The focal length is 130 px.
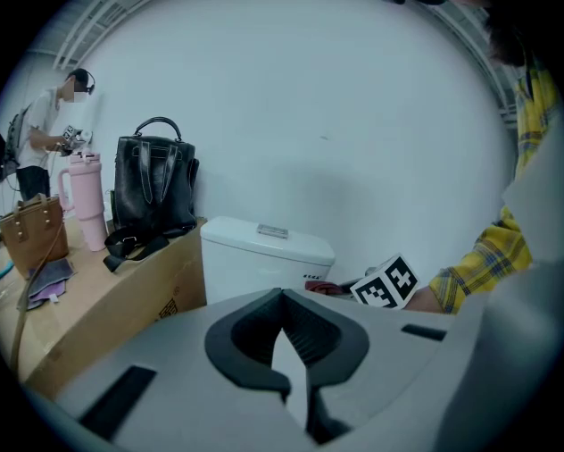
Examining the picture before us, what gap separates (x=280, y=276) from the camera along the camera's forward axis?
33.4 cm

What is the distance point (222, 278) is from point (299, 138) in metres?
0.51

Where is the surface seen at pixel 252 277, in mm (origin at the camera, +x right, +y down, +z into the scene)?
(-77, 136, 340)

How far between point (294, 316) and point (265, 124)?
532 mm

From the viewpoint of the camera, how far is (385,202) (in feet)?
1.54

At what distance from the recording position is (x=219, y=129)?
41.2 centimetres

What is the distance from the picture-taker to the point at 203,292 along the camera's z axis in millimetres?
530

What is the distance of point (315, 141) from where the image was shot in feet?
1.37

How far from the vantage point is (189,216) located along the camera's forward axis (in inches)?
15.89

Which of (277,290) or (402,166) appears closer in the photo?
(277,290)

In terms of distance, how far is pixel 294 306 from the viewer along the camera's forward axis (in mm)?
87

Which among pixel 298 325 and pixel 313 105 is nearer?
pixel 298 325

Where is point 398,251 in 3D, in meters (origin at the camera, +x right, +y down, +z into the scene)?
(0.572, 0.126, 0.536)

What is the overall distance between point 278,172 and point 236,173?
0.15 meters

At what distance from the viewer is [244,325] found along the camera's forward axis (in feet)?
0.21

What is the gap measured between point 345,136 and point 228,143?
427 mm

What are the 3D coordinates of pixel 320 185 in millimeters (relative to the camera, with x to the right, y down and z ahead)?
(140, -146, 463)

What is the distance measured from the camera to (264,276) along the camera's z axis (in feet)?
1.10

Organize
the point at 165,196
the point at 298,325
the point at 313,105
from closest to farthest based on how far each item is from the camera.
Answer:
the point at 298,325 → the point at 165,196 → the point at 313,105

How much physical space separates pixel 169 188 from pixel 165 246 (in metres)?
0.17

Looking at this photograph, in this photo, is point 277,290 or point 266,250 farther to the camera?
point 266,250

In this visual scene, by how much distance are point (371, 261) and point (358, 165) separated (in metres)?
0.43

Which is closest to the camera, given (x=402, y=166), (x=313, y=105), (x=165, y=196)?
(x=165, y=196)
